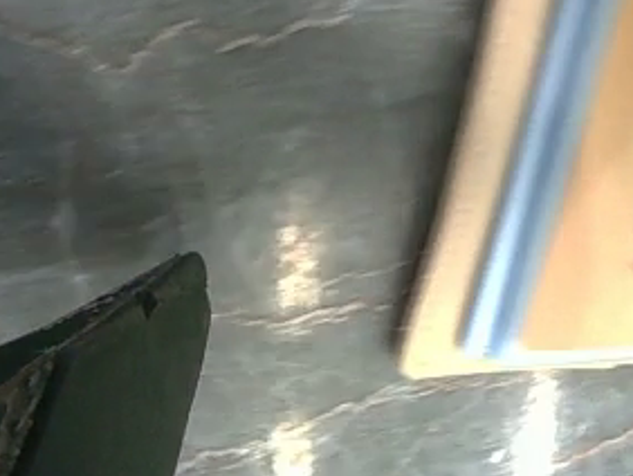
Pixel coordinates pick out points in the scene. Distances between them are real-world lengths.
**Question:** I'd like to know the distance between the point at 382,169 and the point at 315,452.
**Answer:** It's about 6.3 centimetres.

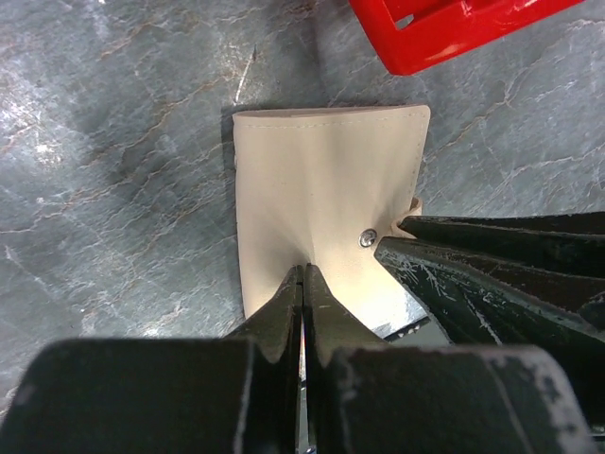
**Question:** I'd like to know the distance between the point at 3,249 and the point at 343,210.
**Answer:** It's about 11.4 centimetres.

